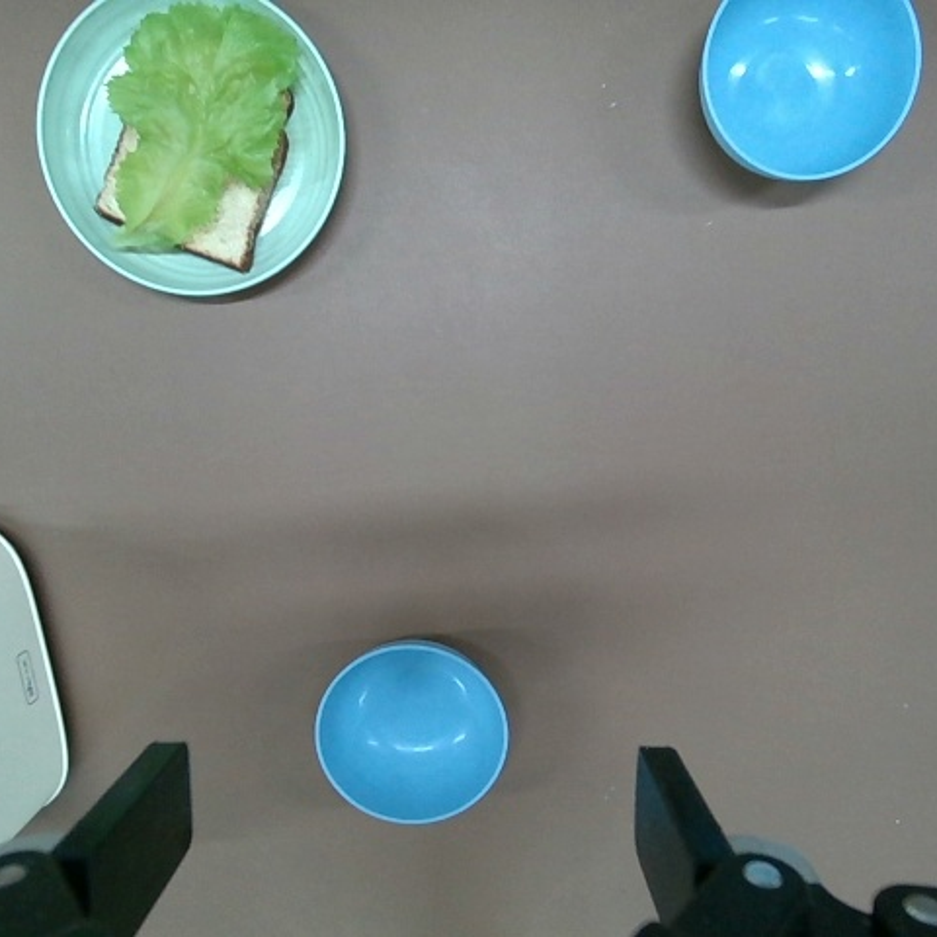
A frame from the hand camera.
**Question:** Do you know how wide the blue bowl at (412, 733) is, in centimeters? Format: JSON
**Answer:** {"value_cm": 13.1}

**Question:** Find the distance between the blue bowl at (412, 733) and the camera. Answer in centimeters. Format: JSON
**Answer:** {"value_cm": 57.0}

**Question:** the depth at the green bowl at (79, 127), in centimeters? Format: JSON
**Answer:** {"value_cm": 50.0}

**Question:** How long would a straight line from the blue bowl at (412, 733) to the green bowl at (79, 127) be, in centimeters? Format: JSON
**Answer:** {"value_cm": 48.4}

